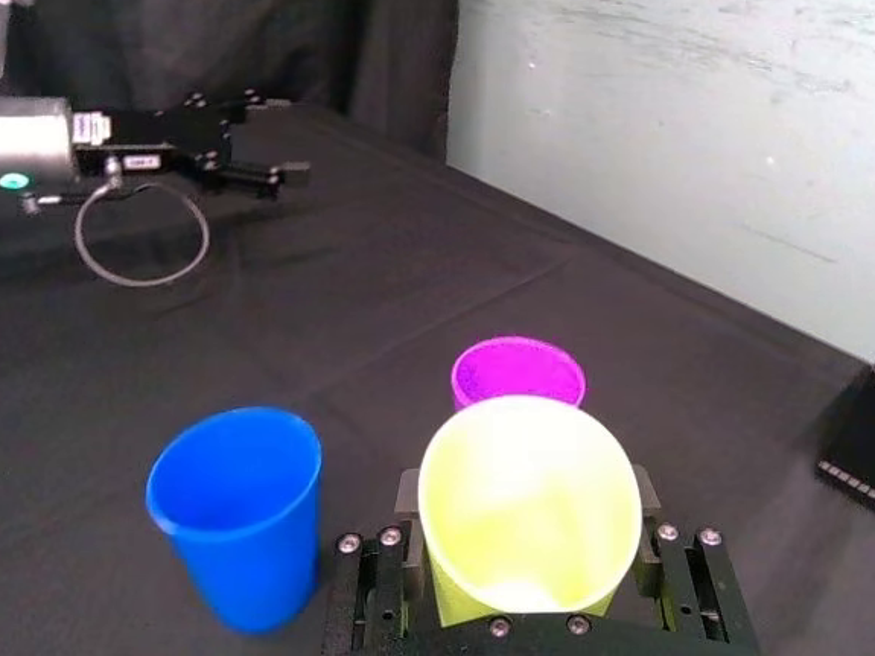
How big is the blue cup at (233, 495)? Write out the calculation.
Real size: about 9.1 cm
Opposite edges: (227, 625), (237, 410)
Size in the image = sqrt((237 - 227)^2 + (625 - 410)^2) = 215 px
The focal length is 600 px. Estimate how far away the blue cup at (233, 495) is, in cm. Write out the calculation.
Distance from the camera = focal length * real size / size in the image = 600 * 9.1 / 215 = 25.4 cm
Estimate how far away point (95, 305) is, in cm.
44.9
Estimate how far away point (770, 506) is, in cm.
33.6
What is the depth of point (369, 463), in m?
0.342
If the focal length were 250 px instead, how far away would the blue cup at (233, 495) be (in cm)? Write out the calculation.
Distance from the camera = focal length * real size / size in the image = 250 * 9.1 / 215 = 10.6 cm
